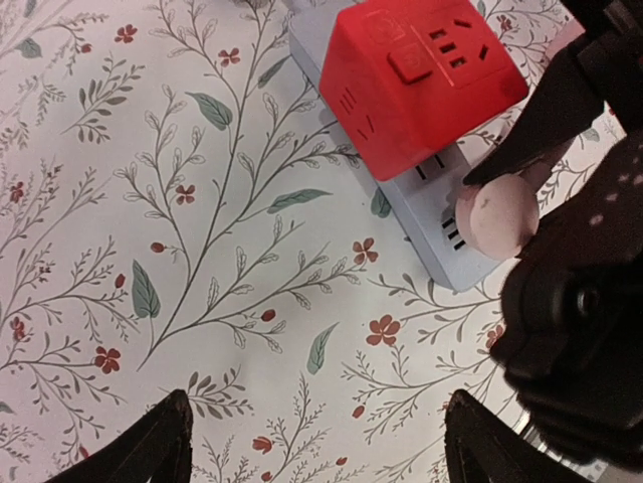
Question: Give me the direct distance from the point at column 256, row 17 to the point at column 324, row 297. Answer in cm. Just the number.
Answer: 17.7

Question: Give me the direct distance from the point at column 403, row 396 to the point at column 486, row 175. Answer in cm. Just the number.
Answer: 13.5

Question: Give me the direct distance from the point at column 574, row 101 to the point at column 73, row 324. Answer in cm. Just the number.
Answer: 25.4

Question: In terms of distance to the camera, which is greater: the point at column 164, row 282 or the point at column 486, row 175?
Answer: point at column 164, row 282

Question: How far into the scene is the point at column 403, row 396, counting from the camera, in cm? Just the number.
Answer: 18.4

